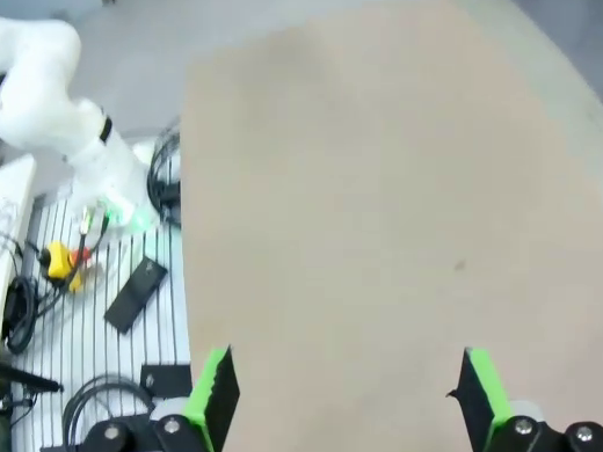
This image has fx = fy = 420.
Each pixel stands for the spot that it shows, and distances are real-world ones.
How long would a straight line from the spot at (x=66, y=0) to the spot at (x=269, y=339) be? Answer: 3873 mm
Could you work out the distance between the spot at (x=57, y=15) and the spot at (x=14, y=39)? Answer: 3428 mm
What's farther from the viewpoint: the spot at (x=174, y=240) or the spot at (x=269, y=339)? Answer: The spot at (x=174, y=240)
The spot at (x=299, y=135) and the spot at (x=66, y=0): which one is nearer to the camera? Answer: The spot at (x=299, y=135)
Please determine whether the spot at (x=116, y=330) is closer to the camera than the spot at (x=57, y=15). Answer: Yes
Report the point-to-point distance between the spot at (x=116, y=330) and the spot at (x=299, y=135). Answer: 483 mm
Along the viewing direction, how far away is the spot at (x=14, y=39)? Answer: 540 mm
